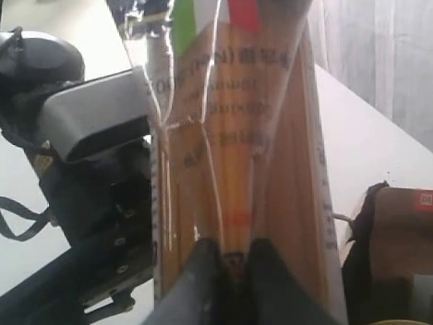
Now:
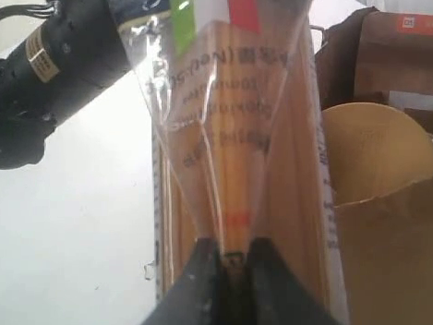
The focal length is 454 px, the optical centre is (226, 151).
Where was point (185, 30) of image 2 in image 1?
moved
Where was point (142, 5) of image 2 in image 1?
moved
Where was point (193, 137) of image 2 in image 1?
moved
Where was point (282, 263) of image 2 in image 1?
on the gripper
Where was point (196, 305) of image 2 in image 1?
on the gripper
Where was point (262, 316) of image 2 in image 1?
on the gripper
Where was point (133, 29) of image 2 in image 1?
moved
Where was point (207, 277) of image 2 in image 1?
on the gripper
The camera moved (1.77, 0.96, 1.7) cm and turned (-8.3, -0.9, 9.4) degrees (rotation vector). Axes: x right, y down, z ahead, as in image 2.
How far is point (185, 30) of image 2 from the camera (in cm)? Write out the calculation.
Same point in image 1: it moved, so can't triangulate
Depth: about 12.2 cm
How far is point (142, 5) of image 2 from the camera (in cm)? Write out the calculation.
Same point in image 1: it moved, so can't triangulate
Depth: about 13.0 cm
